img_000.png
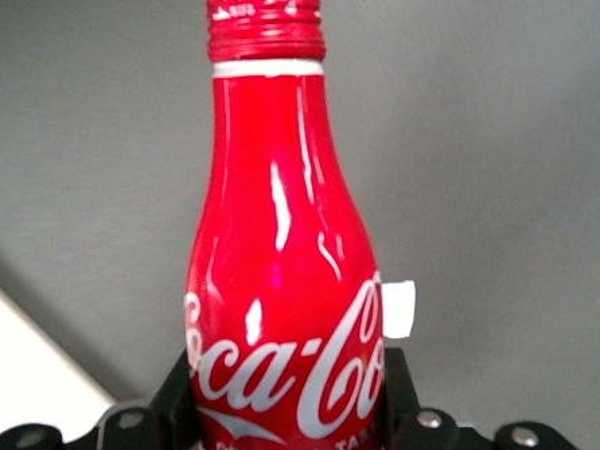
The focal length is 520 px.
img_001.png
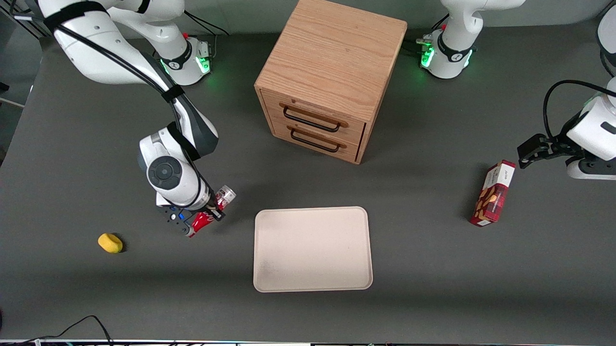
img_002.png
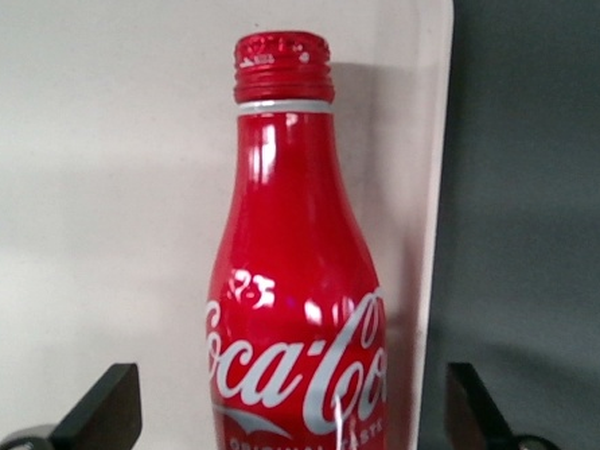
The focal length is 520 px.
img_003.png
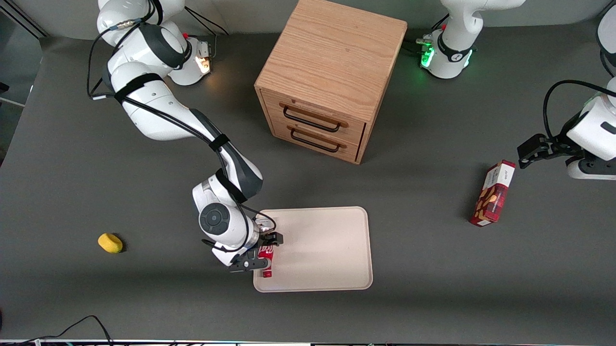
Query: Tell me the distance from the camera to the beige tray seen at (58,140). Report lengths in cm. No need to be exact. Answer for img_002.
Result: 20
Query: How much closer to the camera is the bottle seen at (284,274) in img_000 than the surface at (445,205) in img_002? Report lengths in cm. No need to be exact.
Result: 7
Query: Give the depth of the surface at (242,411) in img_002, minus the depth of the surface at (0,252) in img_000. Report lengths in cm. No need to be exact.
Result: -13
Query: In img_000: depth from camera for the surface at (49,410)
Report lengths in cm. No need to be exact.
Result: 28
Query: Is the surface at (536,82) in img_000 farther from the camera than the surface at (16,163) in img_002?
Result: Yes.
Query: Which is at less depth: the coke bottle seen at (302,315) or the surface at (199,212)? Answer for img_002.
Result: coke bottle seen at (302,315)
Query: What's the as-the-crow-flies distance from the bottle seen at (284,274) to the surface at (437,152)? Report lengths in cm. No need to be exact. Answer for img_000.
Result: 18
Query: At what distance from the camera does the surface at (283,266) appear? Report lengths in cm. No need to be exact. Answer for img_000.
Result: 11
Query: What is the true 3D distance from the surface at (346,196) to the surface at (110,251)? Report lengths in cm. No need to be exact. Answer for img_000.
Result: 19
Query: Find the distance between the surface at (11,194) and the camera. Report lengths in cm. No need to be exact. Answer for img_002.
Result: 20
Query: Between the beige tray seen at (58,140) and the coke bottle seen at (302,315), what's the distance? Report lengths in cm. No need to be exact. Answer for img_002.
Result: 12
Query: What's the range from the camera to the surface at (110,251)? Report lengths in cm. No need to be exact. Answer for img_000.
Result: 27
